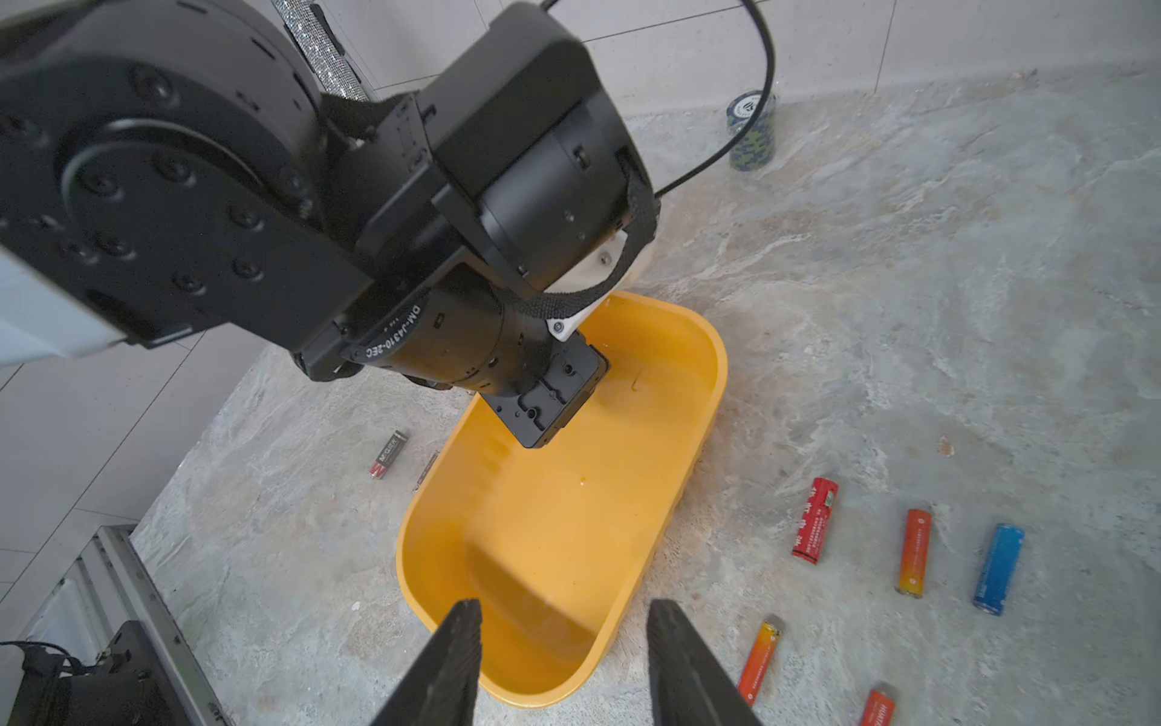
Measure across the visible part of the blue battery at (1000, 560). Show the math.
Actual size ≈ 4.4 cm
Edges: (985, 611), (1012, 525)
Size in pixels = √((1012 − 985)² + (611 − 525)²) = 90 px
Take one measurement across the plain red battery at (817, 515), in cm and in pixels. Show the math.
Actual size ≈ 4.7 cm
Edges: (804, 559), (828, 479)
Size in pixels = √((828 − 804)² + (559 − 479)²) = 84 px
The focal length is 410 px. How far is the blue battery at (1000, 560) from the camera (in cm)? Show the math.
Depth = focal length × actual size ÷ size in pixels = 410 × 4.4 ÷ 90 = 20.0 cm
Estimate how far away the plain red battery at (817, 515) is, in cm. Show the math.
Depth = focal length × actual size ÷ size in pixels = 410 × 4.7 ÷ 84 = 22.9 cm
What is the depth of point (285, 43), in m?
0.122
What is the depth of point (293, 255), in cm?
12.0
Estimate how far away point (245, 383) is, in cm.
62.7
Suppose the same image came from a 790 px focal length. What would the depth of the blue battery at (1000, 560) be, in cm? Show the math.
Depth = focal length × actual size ÷ size in pixels = 790 × 4.4 ÷ 90 = 38.6 cm
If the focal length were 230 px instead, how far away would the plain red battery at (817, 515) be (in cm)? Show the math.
Depth = focal length × actual size ÷ size in pixels = 230 × 4.7 ÷ 84 = 12.9 cm
